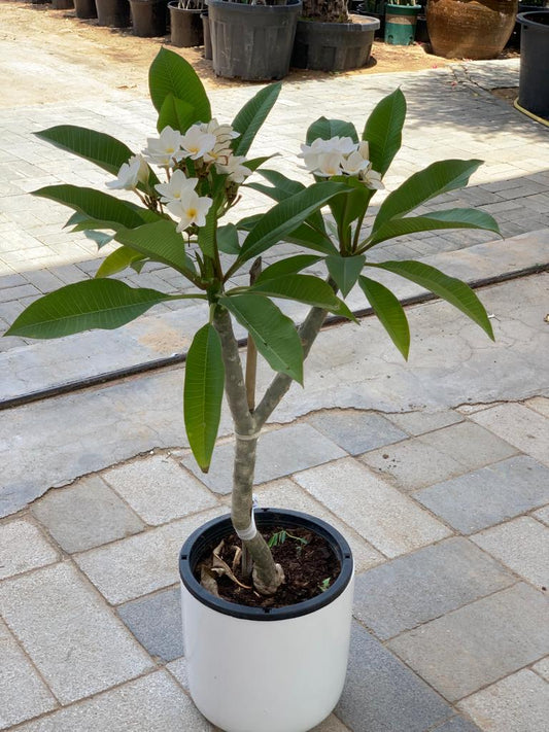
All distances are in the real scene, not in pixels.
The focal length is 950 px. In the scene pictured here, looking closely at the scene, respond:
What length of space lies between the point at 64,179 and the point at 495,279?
11.3 feet

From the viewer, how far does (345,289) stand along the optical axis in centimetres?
191

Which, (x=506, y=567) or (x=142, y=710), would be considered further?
(x=506, y=567)

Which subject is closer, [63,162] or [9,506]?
[9,506]

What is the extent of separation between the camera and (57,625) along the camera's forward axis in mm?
2986

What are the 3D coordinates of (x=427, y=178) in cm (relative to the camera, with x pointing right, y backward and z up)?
(35, -216, 43)

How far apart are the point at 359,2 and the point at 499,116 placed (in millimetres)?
5065

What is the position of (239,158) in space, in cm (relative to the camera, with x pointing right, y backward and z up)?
(-7, -201, 44)

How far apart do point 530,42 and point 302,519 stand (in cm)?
790

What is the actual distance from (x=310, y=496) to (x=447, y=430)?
82 cm

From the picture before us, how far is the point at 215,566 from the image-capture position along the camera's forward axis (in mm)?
2592

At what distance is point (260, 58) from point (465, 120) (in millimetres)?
2653

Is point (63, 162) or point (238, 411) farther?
point (63, 162)

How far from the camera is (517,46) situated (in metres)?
13.2

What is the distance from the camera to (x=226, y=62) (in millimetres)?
10805

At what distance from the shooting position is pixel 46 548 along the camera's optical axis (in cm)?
333

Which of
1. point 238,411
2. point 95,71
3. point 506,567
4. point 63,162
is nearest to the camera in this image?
point 238,411

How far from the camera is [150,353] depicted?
15.0 ft

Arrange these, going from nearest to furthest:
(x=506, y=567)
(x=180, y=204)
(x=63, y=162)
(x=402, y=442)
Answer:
(x=180, y=204) → (x=506, y=567) → (x=402, y=442) → (x=63, y=162)

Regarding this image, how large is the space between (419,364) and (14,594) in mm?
2324

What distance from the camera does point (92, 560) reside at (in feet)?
10.7

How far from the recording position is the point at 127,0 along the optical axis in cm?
1375

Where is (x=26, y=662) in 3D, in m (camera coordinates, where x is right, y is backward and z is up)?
(-0.74, -2.84, -0.88)
